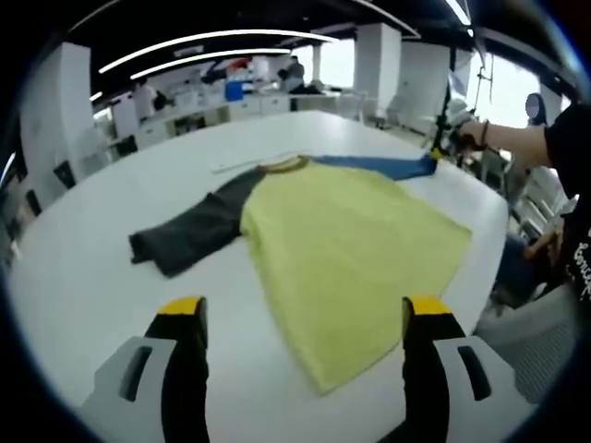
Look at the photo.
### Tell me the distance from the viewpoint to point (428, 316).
7.5 cm, roughly.

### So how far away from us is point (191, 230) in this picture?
It's 27.0 cm away.

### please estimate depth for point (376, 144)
Roughly 62.5 cm.

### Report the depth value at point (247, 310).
About 19.1 cm.

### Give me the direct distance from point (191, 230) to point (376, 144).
About 62.2 cm.

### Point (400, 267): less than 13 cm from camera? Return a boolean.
False

